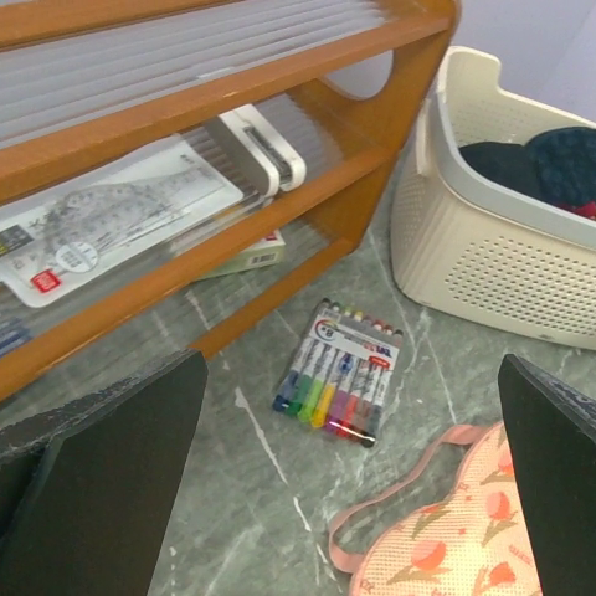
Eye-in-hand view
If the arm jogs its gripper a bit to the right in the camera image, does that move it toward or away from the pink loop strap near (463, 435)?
toward
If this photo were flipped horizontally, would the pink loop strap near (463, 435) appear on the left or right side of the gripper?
left
